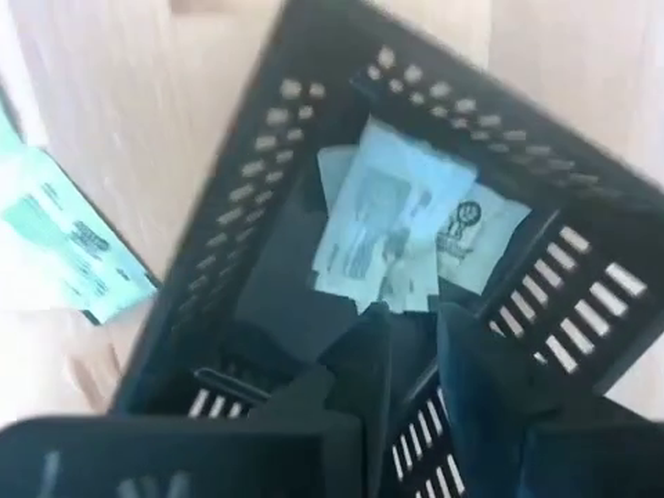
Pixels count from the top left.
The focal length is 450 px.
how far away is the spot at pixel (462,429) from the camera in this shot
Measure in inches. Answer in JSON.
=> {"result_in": 3.5}
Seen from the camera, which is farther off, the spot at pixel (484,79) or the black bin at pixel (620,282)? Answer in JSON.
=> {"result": "black bin at pixel (620,282)"}
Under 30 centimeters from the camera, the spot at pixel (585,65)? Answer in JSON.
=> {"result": true}
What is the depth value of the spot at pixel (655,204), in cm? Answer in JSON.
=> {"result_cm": 9.5}
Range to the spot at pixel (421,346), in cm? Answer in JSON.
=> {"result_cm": 17.2}
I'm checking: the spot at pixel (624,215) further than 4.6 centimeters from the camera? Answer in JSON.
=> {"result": true}
